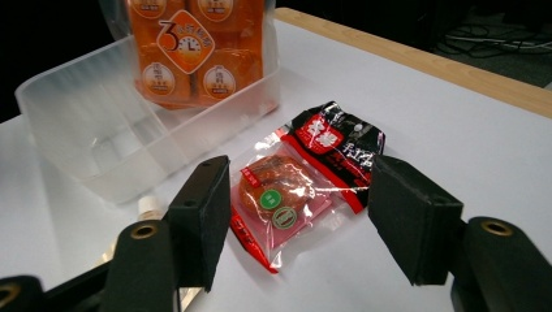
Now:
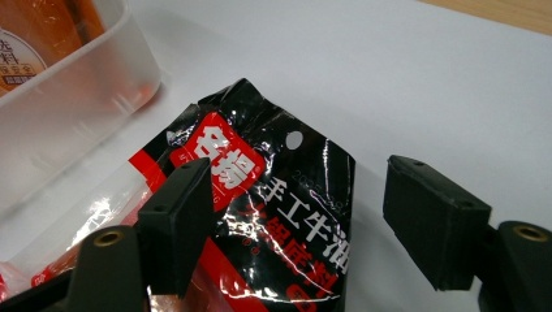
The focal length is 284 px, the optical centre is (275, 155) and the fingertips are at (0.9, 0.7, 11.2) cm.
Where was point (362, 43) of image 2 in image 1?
[392, 91]
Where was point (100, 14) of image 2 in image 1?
[263, 66]
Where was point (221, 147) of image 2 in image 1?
[321, 130]
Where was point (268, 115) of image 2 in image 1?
[345, 117]
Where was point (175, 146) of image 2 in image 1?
[297, 128]
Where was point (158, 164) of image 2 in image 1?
[288, 134]
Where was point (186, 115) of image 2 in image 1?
[302, 115]
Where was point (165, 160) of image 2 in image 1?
[292, 133]
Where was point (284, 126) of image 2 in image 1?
[353, 122]
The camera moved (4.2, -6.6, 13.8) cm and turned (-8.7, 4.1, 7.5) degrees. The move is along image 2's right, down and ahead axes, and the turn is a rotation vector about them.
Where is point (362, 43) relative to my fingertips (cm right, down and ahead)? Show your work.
Match in image 1: (392, 91)
Lens distortion: small, but the parallax is too slight for a reliable depth
Estimated depth ≈ 17.5 cm
Right of the camera = (x − centre x) × depth ÷ focal length = (362 − 275) × 17.5 ÷ 284 = 5.4 cm
Down from the camera = (y − centre y) × depth ÷ focal length = (43 − 155) × 17.5 ÷ 284 = -6.9 cm
From the fingertips = (right, down, depth) − fingertips = (5.4, -6.9, 17.5) − (0.9, 0.7, 11.2) = (4.5, -7.6, 6.3) cm
Would the fingertips close on that exact spot? no
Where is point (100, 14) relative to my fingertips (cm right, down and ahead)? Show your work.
Match in image 1: (263, 66)
Lens distortion: small
Without the rotation = (263, 66) rotated by (8.7, -4.1, -7.5) degrees = (226, 19)
Shift in x = 226 − 100 = 126 px
Pixels from centre = 226 − 275 = -49 px
Depth = (focal length × move right − pixels from centre × move ahead) ÷ shift = (284 × 4.2 − (-49) × 13.8) ÷ 126 = (1192.8 − (-676.2)) ÷ 126 = 1869 ÷ 126 = 14.8 cm
Right of the camera ≈ -9.2 cm
Down from the camera ≈ -7.5 cm
From the fingertips = (right, down, depth) − fingertips = (-9.2, -7.5, 14.8) − (0.9, 0.7, 11.2) = (-10.1, -8.2, 3.6) cm
Would the fingertips close on that exact spot? no
